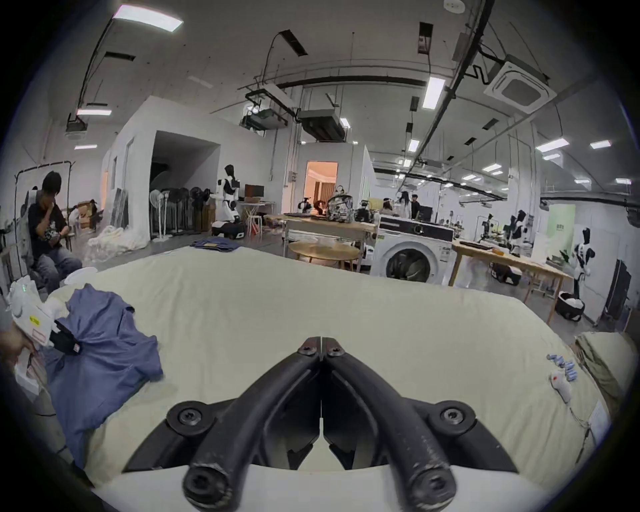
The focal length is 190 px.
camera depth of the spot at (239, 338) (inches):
15.4
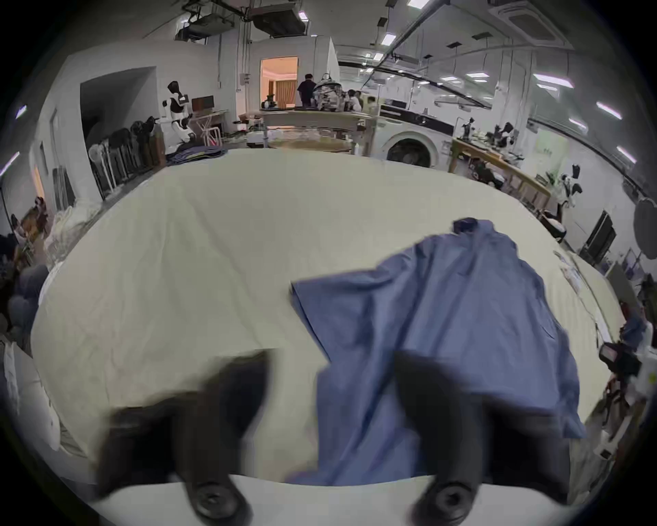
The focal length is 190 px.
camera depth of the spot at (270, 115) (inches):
43.6
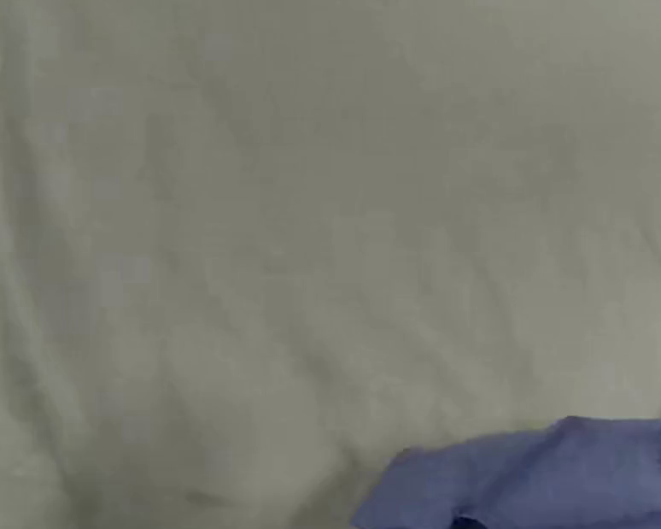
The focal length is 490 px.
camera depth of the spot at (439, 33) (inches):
10.9
